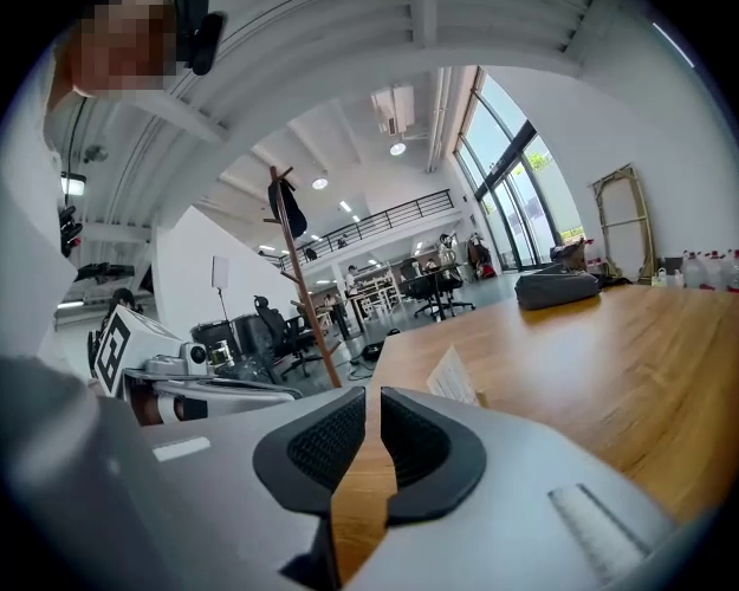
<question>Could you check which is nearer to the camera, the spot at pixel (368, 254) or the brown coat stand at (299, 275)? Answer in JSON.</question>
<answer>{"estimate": "brown coat stand at (299, 275)"}</answer>
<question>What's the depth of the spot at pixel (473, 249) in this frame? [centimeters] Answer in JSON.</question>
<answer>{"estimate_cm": 484}</answer>
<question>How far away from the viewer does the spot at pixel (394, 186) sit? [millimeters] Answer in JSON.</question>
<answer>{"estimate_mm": 5383}</answer>
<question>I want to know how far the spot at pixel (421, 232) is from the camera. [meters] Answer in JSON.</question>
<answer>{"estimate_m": 5.48}</answer>
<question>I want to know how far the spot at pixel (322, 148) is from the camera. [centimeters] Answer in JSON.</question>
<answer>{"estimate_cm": 425}</answer>
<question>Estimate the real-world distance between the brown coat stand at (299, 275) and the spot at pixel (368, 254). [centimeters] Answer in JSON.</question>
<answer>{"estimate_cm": 521}</answer>
